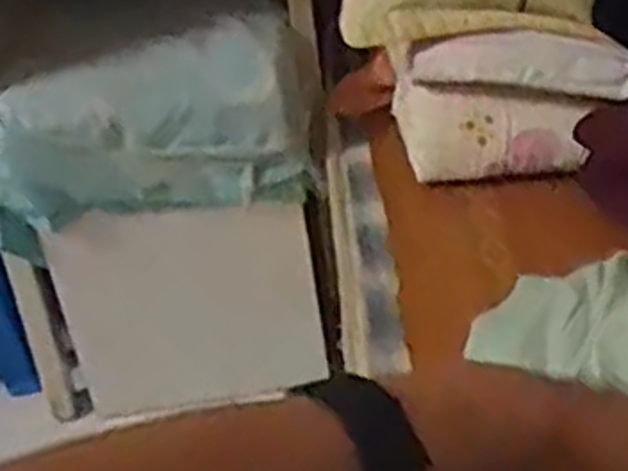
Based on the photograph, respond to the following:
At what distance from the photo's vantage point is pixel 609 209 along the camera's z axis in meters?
0.987

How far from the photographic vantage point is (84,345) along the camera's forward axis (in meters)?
1.259

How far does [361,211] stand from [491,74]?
187 mm

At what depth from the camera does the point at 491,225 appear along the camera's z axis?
105.6 cm

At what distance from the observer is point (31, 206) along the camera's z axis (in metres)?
1.113

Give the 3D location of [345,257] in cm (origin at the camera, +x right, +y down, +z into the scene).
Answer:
(3.0, 2.1, 103.5)

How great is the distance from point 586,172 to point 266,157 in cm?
33.1

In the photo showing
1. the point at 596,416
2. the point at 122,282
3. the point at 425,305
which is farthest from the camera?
the point at 122,282

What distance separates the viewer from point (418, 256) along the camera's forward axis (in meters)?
1.059

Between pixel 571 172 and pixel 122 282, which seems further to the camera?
pixel 122 282

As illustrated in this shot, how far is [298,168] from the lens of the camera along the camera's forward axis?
115.4 cm

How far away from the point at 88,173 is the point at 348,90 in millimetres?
296

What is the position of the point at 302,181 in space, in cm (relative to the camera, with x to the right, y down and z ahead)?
(-1.2, -5.9, 116.6)

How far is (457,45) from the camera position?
3.412 feet

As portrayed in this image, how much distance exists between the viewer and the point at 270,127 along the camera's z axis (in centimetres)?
112.2

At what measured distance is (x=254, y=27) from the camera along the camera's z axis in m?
1.140

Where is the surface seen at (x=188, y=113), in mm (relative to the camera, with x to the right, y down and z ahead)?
(-125, -123, 1099)

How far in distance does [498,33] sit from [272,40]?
0.242 m

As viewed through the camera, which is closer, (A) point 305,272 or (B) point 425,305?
(B) point 425,305

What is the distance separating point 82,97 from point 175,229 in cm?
18.1

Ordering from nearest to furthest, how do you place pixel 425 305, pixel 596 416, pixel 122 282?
1. pixel 596 416
2. pixel 425 305
3. pixel 122 282

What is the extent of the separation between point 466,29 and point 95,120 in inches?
14.76

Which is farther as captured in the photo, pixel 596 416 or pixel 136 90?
pixel 136 90
